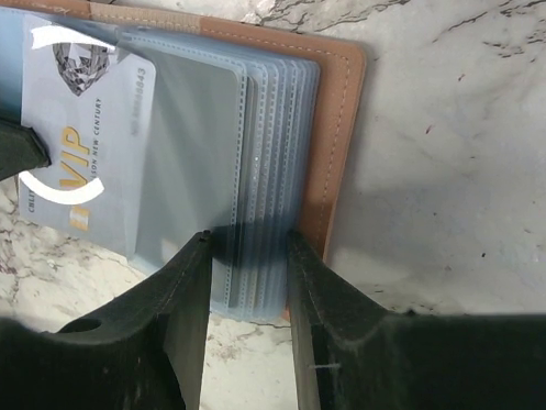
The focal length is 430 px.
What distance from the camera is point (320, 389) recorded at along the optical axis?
0.066 metres

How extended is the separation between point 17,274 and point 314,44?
0.806ft

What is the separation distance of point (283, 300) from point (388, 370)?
121mm

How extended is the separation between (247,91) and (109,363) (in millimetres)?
87

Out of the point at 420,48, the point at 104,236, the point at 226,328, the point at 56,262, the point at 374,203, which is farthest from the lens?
the point at 56,262

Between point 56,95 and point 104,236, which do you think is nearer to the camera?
point 56,95

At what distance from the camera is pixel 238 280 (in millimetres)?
152

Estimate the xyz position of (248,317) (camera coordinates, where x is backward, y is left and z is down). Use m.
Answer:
(-0.157, 0.009, 0.040)

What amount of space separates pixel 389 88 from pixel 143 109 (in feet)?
0.262

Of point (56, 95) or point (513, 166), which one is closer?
point (513, 166)

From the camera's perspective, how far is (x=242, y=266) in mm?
149

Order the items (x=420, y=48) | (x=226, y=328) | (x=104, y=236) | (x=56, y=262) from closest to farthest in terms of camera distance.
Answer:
(x=420, y=48) < (x=104, y=236) < (x=226, y=328) < (x=56, y=262)

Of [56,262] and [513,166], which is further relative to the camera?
[56,262]

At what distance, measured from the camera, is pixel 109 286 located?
0.230 meters

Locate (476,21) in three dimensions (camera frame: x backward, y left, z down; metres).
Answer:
(-0.108, -0.052, -0.047)

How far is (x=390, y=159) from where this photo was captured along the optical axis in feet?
0.436

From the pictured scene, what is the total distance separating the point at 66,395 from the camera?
50mm

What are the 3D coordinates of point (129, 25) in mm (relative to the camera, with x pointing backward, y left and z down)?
(-148, 51, -63)

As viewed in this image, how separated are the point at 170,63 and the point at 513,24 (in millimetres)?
95

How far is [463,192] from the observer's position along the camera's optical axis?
12.7 centimetres

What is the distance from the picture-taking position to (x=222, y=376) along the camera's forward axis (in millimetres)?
215

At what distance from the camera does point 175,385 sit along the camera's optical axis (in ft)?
0.290

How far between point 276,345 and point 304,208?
73 millimetres
